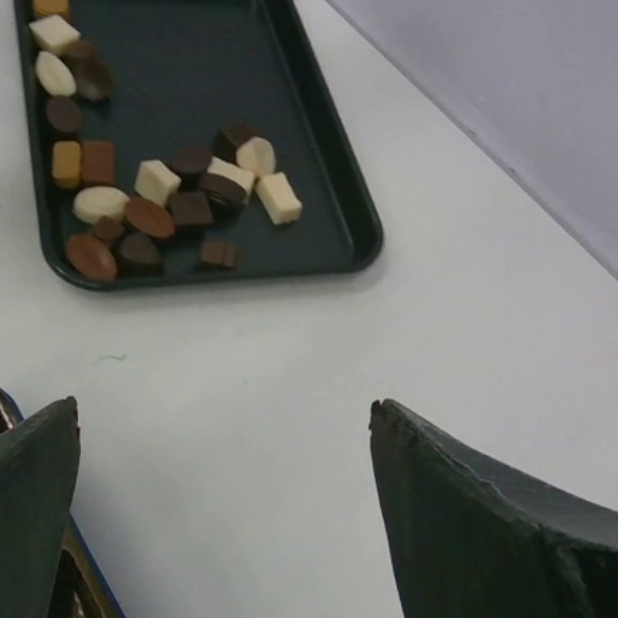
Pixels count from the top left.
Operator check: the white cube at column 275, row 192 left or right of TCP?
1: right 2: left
1
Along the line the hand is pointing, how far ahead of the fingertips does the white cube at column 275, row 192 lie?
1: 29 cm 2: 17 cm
1
